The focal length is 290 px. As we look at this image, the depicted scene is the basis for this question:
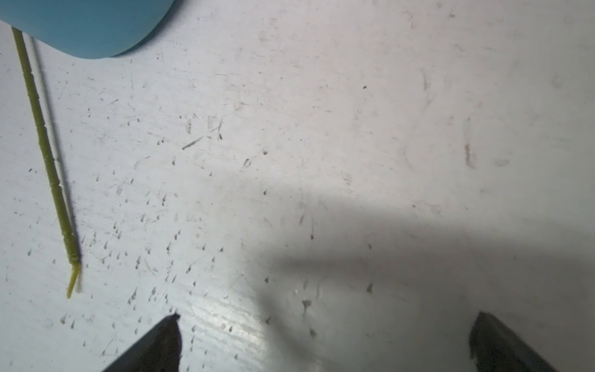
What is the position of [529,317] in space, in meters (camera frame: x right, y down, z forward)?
(0.075, 0.040, 0.090)

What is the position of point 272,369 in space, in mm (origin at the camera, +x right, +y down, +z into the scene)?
(-9, 66, 121)

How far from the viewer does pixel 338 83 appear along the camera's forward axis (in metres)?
0.12

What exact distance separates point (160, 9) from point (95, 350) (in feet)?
0.51

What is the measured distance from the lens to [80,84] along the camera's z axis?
0.18 m

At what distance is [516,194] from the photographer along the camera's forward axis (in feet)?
0.31

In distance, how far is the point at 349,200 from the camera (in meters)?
0.12

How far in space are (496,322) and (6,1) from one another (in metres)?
0.21

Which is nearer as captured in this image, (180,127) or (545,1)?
(545,1)

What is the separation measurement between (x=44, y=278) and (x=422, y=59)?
8.28 inches

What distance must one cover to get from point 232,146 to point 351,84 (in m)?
0.06

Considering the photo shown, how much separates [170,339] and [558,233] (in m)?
0.13

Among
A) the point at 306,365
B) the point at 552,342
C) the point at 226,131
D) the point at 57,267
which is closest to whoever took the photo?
the point at 552,342

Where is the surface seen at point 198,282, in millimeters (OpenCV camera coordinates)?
(-42, 39, 137)

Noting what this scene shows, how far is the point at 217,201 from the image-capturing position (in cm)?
13.7

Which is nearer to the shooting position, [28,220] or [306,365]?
[306,365]

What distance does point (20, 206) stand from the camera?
0.18 m

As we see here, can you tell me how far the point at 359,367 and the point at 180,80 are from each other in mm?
145

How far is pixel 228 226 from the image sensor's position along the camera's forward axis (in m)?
0.13

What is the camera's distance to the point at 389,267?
108mm

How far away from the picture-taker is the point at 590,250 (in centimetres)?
8.5

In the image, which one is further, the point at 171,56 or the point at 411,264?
the point at 171,56

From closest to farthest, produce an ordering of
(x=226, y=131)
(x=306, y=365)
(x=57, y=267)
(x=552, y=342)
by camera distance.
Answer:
1. (x=552, y=342)
2. (x=306, y=365)
3. (x=226, y=131)
4. (x=57, y=267)
